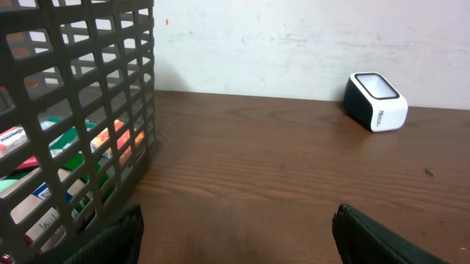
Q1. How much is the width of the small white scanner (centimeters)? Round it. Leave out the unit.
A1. 10

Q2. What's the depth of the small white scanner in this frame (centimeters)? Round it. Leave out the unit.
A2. 46

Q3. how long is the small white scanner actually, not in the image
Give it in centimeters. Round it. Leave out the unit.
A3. 14

